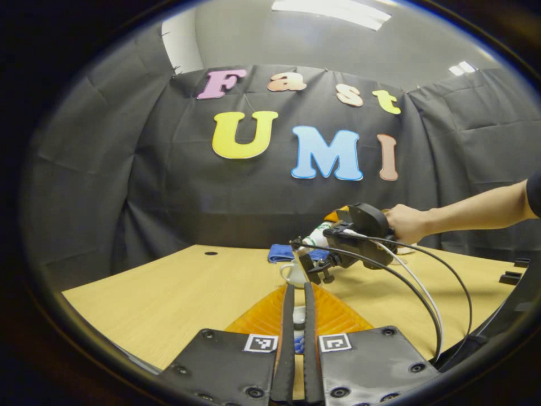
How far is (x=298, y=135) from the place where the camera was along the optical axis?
0.859 metres

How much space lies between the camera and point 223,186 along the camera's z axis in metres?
0.838

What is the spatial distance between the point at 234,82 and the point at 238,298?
1.290m

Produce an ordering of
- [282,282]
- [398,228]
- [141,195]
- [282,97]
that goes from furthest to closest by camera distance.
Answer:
[282,97] > [141,195] > [282,282] > [398,228]

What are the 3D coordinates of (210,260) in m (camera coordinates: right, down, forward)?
(-0.226, 0.235, 0.605)

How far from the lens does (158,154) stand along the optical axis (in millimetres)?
841

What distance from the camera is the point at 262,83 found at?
92.2 centimetres

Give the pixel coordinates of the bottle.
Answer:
[319, 234]

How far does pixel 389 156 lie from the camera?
834 mm

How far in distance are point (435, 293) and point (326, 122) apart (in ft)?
3.235

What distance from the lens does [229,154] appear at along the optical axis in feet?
2.795

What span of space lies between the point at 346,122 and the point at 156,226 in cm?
122.6

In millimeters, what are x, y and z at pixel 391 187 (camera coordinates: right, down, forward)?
(651, -102, 815)

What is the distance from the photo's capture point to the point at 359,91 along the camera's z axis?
0.899m

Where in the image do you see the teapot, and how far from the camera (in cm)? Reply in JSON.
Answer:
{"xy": [292, 274], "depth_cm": 40.3}

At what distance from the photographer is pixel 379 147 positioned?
84.2cm

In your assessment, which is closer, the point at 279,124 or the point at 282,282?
the point at 282,282

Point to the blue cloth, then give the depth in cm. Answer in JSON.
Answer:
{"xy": [280, 254], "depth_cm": 64.1}

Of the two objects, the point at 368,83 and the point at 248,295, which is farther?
the point at 368,83

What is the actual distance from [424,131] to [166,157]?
63.57 inches
